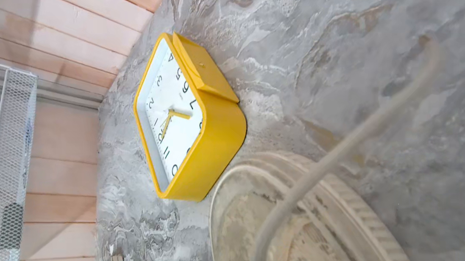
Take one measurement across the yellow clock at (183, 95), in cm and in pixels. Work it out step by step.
Real size ≈ 15.0 cm
Opposite edges: (166, 33), (209, 189)
Size in the image = √((209 − 166)² + (189 − 33)²) = 162 px
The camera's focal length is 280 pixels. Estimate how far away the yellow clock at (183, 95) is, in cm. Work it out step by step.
Distance = focal length × real size / size in the image = 280 × 15.0 / 162 = 25.9 cm
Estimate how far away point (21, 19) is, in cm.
48.9
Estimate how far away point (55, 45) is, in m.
0.545
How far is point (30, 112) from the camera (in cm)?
51.4
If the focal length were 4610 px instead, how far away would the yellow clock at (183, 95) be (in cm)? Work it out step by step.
Distance = focal length × real size / size in the image = 4610 × 15.0 / 162 = 426.9 cm
